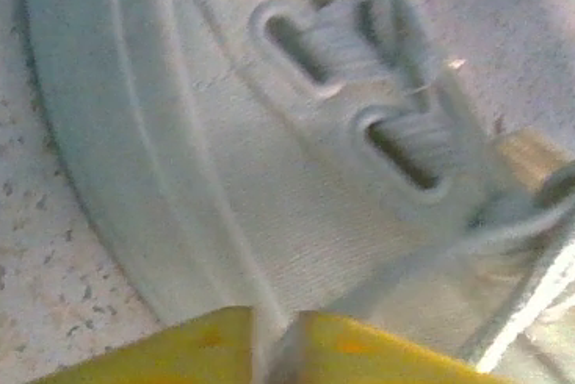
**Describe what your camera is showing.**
A close-up of a pale, laced shoe resting on a speckled surface, with my yellow gripper fingers at the bottom edge.

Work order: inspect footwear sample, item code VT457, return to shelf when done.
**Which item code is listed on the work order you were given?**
VT457

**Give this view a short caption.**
Close-up of a pale lace-up shoe

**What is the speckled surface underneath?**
The pale laced shoe

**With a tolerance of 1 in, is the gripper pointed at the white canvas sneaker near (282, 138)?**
yes

